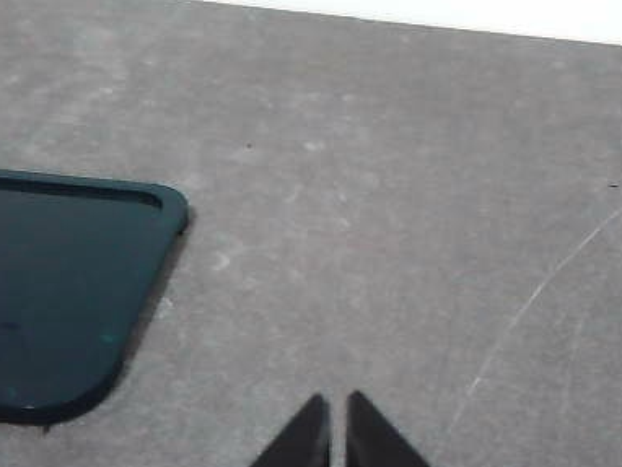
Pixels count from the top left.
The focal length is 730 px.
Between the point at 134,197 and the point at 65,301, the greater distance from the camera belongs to the point at 134,197.
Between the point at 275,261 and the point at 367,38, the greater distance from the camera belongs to the point at 367,38.
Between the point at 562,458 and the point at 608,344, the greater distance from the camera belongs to the point at 608,344.
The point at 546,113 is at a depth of 0.533 metres.
